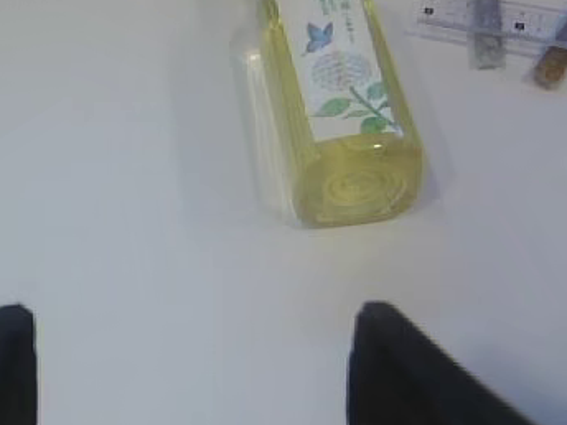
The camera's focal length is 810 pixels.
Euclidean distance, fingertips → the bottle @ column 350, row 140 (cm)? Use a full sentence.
Distance from the claw tips to the bottle @ column 350, row 140 is estimated at 26.2 cm.
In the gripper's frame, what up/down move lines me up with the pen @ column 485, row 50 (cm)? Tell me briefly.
You'd move 4.4 cm down.
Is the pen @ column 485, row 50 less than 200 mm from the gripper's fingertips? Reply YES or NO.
NO.
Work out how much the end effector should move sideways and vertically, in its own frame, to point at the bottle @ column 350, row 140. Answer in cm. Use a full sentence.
It's 7.5 cm right and 5.7 cm down in the gripper's frame.
